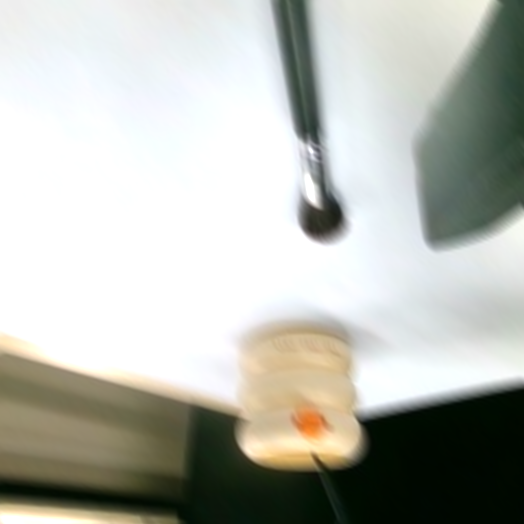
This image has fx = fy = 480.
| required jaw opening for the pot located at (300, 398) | 3.8 inches |
